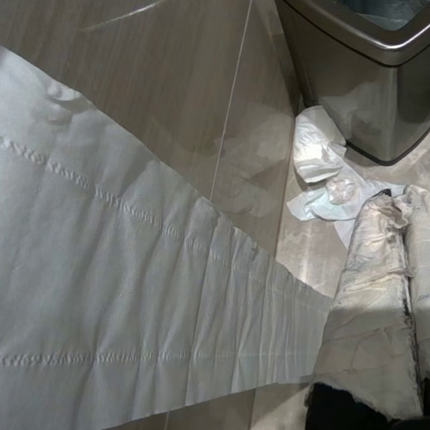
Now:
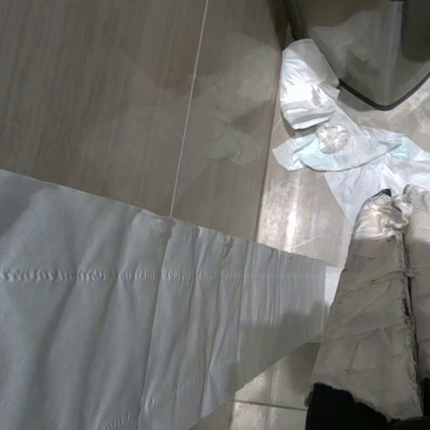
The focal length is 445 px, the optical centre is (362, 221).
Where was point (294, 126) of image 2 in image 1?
[306, 180]
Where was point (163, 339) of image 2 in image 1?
[208, 305]
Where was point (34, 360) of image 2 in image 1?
[137, 275]
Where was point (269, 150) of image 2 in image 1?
[283, 204]
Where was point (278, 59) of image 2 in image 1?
[292, 124]
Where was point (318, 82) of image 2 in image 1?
[327, 142]
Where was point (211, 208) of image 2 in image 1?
hidden
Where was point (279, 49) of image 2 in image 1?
[293, 116]
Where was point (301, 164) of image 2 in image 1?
[312, 214]
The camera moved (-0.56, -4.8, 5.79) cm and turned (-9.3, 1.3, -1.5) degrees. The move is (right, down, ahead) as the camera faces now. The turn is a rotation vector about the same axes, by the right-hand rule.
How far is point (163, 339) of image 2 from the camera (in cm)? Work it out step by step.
Match in image 1: (208, 305)
Lens distortion: small
Without the rotation = (208, 305) rotated by (9.3, -1.3, 1.5) degrees = (198, 228)
Shift in y = 228 - 339 = -111 px
Pixels from centre = 228 - 221 = 7 px
Depth = (focal length × move down - pixels from centre × move ahead) / shift = (445 × (-4.8) - 7 × 5.79) / (-111) = (-2136 - 40.53) / (-111) = -2176.53 / (-111) = 19.6 cm
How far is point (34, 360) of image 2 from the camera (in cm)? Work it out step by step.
Match in image 1: (137, 275)
Lens distortion: too large to triangulate
Estimated depth ≈ 12.0 cm
